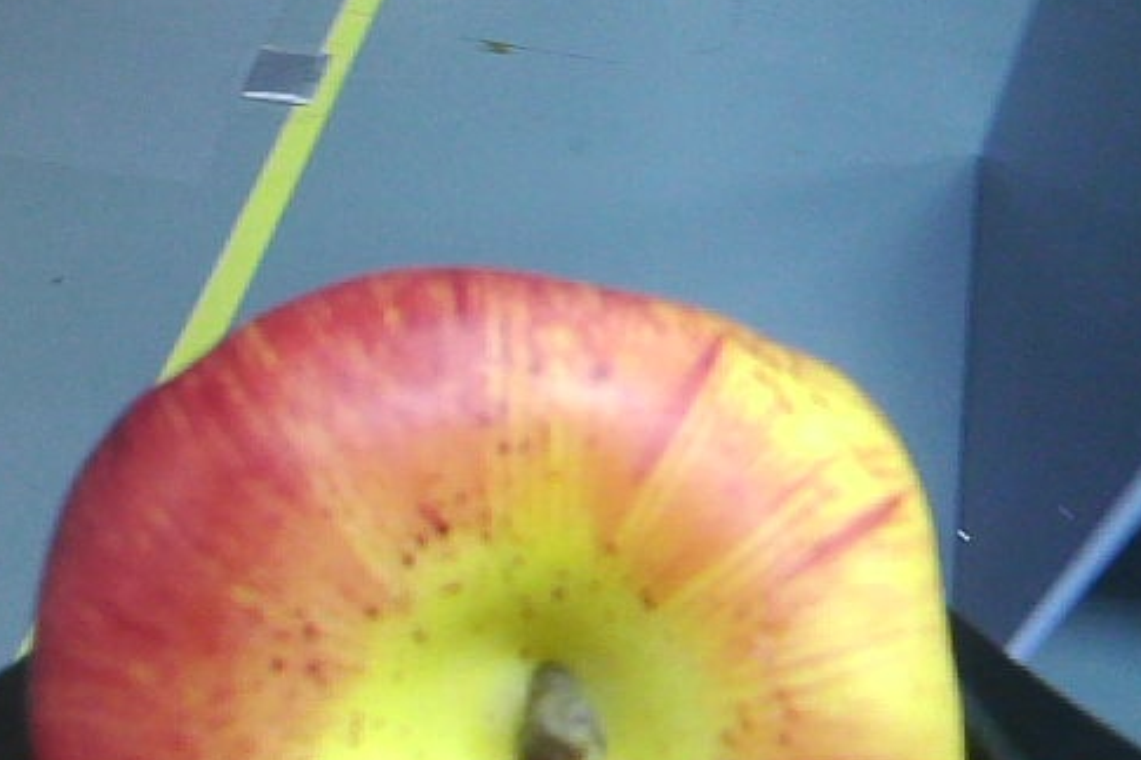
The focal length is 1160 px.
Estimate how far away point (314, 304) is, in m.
0.098
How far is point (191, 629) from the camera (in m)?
0.087
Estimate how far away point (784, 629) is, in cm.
8.9
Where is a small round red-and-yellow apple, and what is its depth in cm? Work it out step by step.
Pixel: (497, 601)
Edges: (41, 604), (942, 604)
Apparent span = 942 - 41 = 901 px
Actual span ≈ 7.2 cm
Depth = focal length · actual span / apparent span = 1160 · 7.2 / 901 = 9.3 cm
